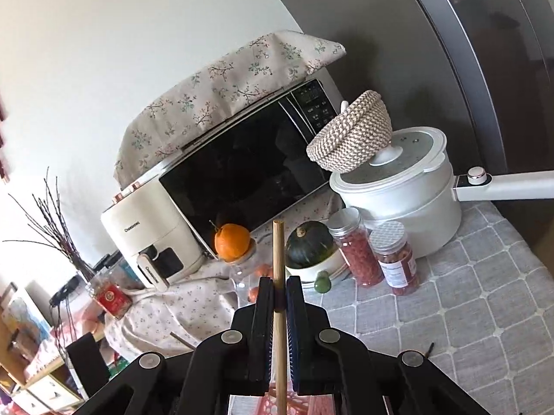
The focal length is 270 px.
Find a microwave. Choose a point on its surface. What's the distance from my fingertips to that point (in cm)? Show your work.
Where the fingertips would meet: at (283, 290), depth ≈ 12.9 cm
Microwave: at (249, 168), depth ≈ 61.3 cm
Forward = object depth - fingertip depth = 61.3 - 12.9 = 48.4 cm
Right of the fingertips ≈ -7.6 cm
Down from the fingertips ≈ -14.8 cm
Distance = sqrt(forward^2 + right^2 + down^2) = sqrt(48.4^2 + (-7.6)^2 + (-14.8)^2) = 51.2 cm
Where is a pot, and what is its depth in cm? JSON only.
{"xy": [408, 184], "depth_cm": 36.2}
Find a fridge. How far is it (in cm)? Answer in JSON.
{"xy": [442, 16], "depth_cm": 31.3}
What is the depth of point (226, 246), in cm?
53.9
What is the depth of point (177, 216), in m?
0.71
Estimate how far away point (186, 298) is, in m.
0.67
